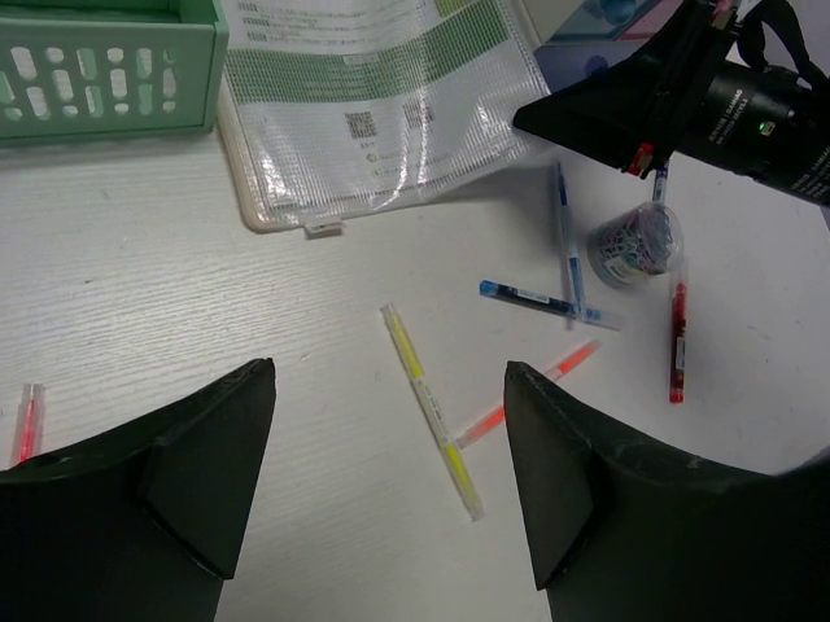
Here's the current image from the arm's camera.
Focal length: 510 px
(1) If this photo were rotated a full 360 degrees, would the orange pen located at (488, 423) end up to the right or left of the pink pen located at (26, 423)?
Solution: Right
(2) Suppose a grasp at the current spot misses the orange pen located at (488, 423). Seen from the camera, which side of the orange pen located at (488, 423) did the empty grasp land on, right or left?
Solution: Left
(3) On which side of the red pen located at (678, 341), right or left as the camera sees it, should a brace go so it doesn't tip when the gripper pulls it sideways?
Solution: Left
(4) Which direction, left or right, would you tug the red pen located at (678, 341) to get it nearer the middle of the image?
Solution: Left
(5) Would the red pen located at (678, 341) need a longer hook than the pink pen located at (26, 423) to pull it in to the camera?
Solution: Yes
